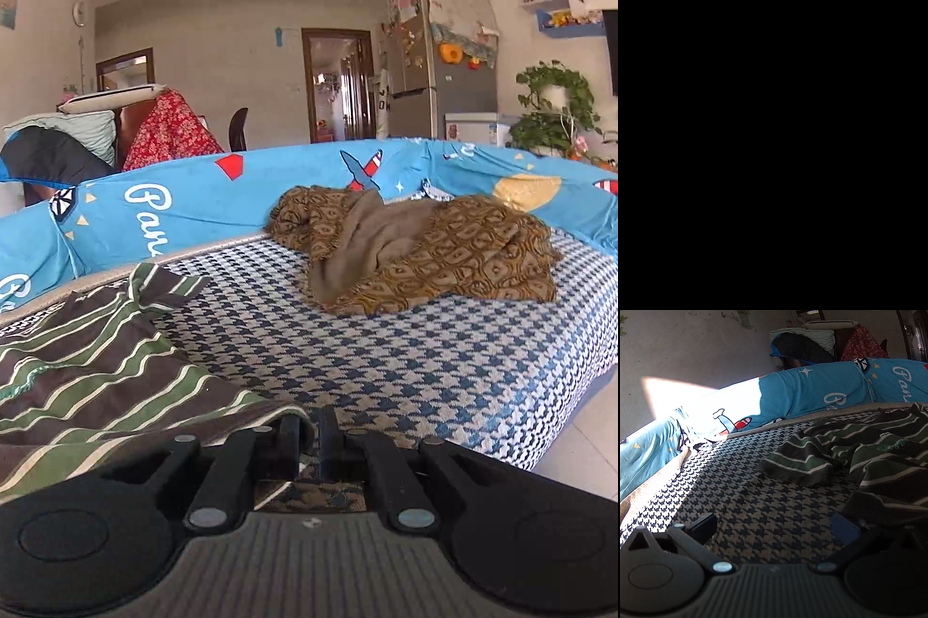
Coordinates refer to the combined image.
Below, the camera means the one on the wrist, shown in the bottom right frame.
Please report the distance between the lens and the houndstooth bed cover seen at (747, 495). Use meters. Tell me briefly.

Maybe 0.298m.

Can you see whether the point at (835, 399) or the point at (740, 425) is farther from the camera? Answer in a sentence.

That would be the point at (740, 425).

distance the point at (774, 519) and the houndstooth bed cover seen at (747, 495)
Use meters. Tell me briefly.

Around 0.081m, point to point.

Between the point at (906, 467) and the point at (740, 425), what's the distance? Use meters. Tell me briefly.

Estimated: 0.524m.

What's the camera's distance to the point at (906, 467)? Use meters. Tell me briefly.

About 0.191m from the camera.

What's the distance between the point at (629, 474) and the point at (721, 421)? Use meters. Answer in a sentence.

That's roughly 0.366m.

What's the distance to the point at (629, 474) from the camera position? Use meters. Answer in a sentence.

The depth is 0.346m.

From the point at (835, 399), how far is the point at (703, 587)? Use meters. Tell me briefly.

Straight line: 0.586m.

